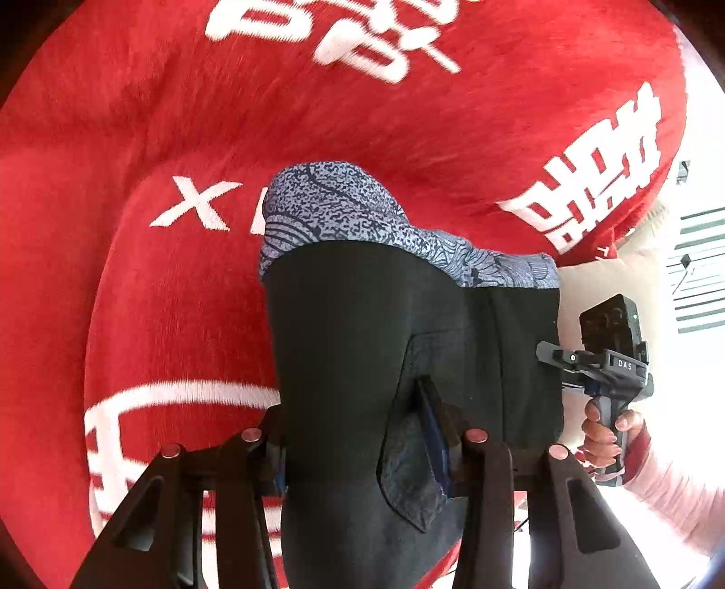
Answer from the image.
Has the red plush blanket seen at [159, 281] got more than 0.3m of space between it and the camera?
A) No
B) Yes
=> A
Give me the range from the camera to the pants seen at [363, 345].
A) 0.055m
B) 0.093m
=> B
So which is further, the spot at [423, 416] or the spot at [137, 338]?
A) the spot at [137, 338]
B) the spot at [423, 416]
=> A
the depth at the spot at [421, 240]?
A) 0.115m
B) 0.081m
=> A
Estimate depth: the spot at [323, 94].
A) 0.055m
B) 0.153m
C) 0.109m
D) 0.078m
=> B
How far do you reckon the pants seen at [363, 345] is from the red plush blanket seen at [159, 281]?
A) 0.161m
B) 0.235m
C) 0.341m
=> A
